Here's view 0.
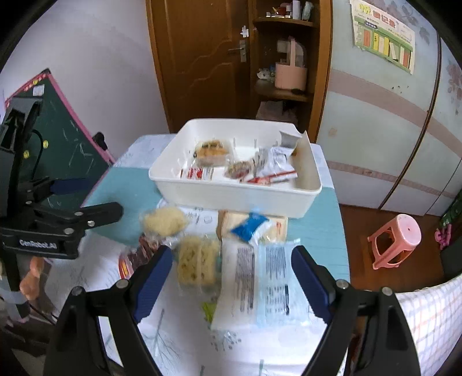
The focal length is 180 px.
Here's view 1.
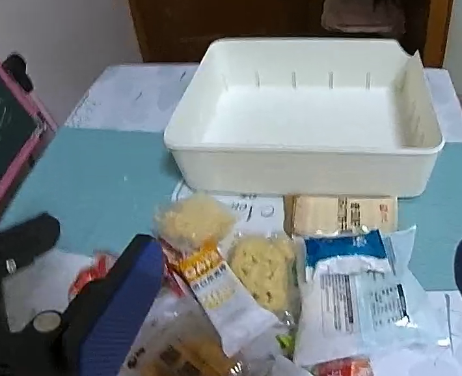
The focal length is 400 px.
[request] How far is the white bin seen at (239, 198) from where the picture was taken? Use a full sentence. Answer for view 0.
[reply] Measured from the camera, the white bin seen at (239, 198) is 11.8 in away.
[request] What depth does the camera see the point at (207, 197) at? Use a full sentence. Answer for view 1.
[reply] The estimated depth of the point at (207, 197) from the camera is 17.8 in.
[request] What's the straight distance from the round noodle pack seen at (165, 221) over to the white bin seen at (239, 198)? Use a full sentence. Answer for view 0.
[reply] Going straight from the round noodle pack seen at (165, 221) to the white bin seen at (239, 198) covers 5.4 in.
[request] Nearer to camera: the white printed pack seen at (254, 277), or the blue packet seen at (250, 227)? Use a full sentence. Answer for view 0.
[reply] Of the blue packet seen at (250, 227) and the white printed pack seen at (254, 277), the one nearer the lens is the white printed pack.
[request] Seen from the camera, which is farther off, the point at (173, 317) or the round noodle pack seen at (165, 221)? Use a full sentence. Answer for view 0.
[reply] Comparing the point at (173, 317) with the round noodle pack seen at (165, 221), the object at greater depth is the round noodle pack seen at (165, 221).
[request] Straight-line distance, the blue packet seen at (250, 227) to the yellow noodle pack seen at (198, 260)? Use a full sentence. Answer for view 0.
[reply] The yellow noodle pack seen at (198, 260) lies at a distance from the blue packet seen at (250, 227) of about 3.7 in.
